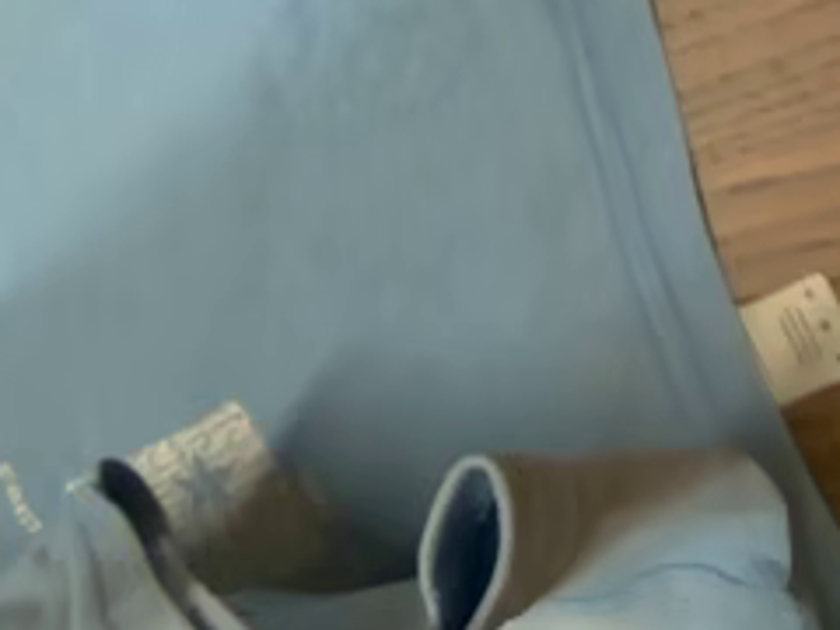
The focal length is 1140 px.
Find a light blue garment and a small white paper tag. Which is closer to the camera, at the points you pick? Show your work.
Light blue garment: at (236, 152), depth ≈ 32.3 cm
Small white paper tag: at (796, 323), depth ≈ 27.8 cm
Depths: 27.8 < 32.3
Closer to the camera: small white paper tag
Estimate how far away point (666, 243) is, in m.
0.287
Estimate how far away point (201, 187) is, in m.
0.328
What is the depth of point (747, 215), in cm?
27.9
